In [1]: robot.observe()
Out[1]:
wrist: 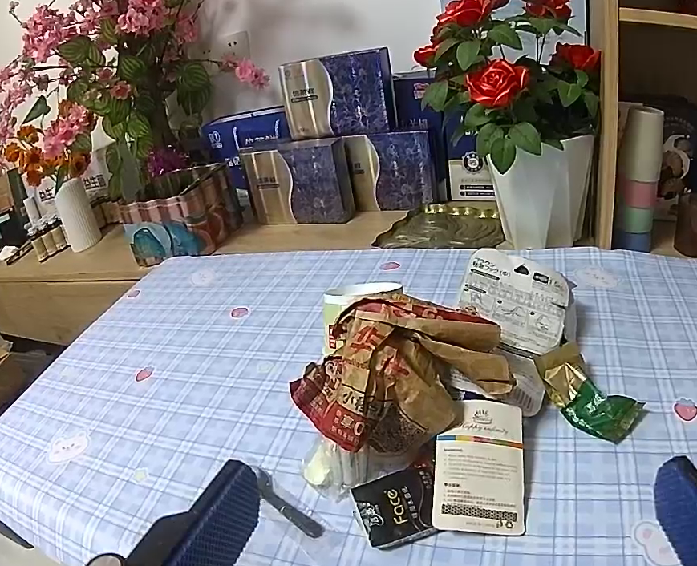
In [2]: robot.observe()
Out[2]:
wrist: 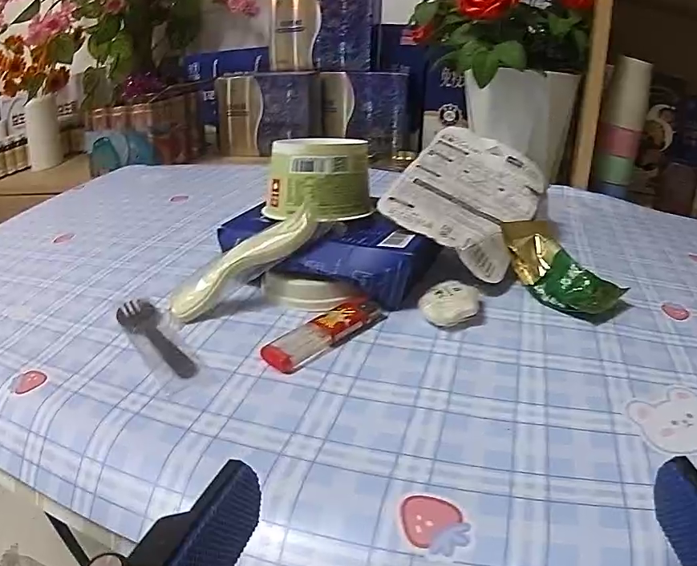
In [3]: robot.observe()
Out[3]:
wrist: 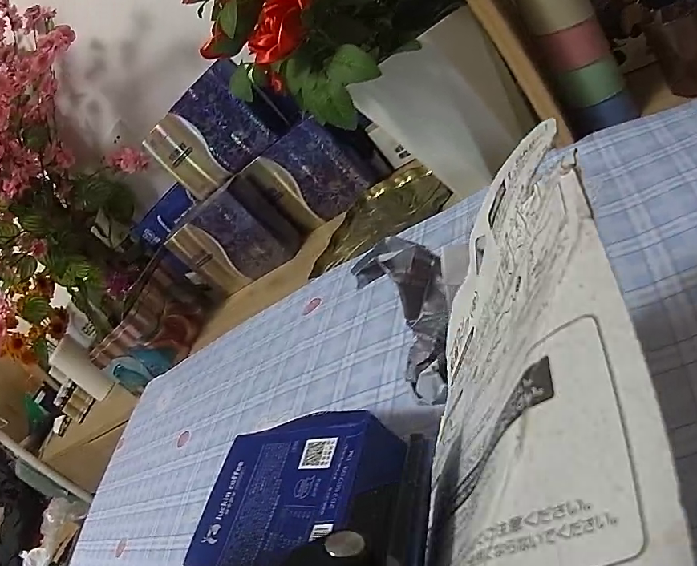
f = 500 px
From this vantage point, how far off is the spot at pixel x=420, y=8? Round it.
40 centimetres

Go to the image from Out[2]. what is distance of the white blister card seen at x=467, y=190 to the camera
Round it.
39 centimetres

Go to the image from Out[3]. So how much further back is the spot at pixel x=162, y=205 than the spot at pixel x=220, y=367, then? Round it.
37 centimetres

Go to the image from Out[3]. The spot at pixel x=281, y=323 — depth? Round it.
58 centimetres

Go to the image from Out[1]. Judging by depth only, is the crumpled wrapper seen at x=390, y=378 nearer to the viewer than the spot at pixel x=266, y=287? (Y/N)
Y

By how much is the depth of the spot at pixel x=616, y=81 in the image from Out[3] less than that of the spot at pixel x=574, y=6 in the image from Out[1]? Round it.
31 centimetres

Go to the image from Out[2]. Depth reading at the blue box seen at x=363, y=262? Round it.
32 centimetres

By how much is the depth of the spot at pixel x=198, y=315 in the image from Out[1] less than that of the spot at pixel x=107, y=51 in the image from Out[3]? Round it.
19 centimetres

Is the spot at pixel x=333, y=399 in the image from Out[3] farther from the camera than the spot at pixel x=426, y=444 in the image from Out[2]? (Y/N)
Y

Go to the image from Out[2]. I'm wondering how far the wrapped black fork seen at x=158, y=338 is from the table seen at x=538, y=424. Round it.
24 centimetres

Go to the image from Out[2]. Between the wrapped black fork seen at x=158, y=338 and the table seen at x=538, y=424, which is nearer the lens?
the table

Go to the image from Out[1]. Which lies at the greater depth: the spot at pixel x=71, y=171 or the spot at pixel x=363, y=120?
the spot at pixel x=71, y=171

